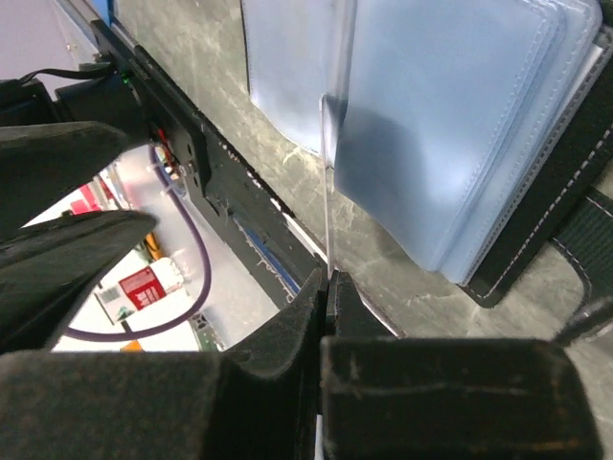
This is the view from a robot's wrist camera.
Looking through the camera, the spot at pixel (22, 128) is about 12.2 cm away.
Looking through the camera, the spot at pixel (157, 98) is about 33.0 cm away.
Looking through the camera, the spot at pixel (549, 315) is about 12.6 cm away.
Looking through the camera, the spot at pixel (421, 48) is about 11.1 cm away.
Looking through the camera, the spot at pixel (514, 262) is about 12.1 cm away.
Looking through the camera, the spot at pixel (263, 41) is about 17.9 cm away.
